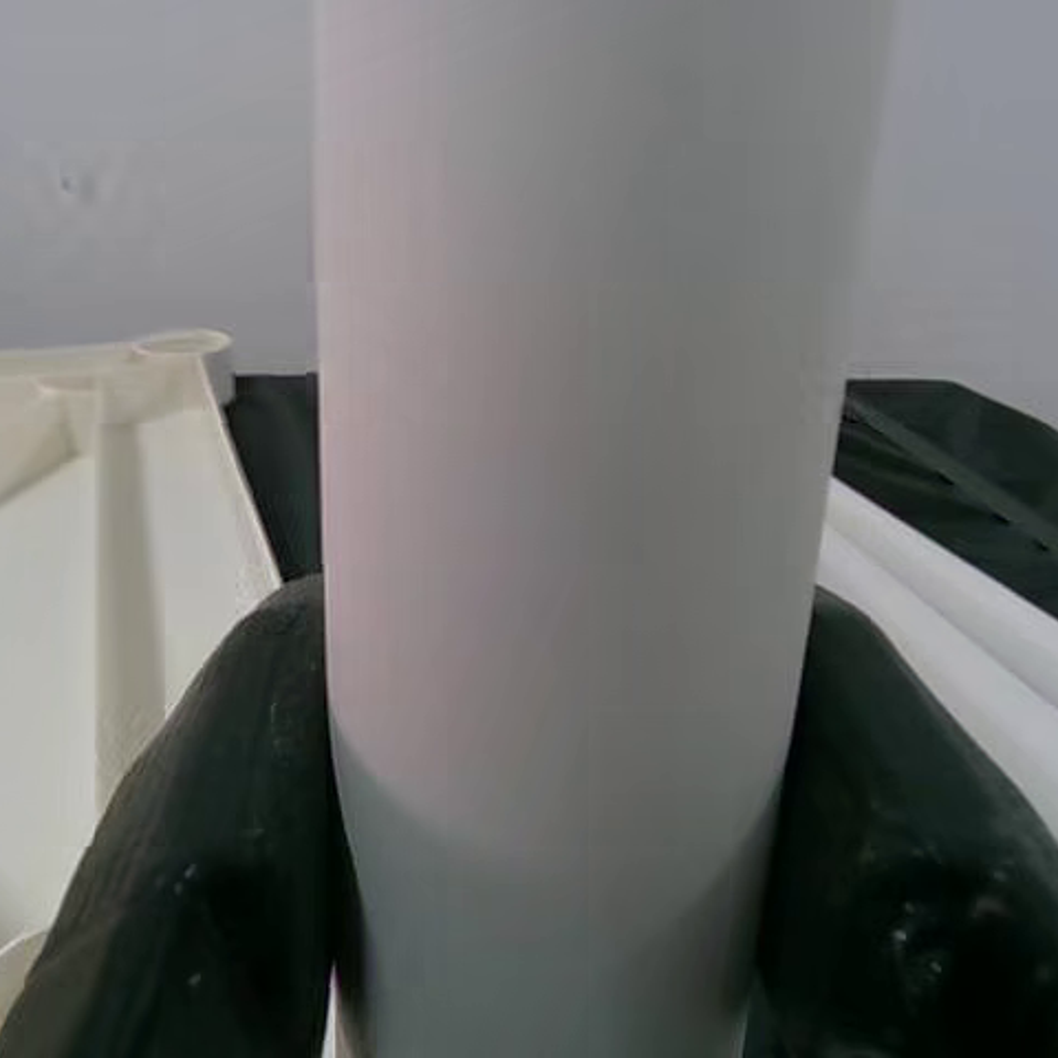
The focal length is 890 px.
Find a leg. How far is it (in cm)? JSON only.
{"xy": [589, 331], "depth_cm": 5.3}
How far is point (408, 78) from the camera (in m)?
0.053
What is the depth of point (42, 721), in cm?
23.7
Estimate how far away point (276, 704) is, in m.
0.065
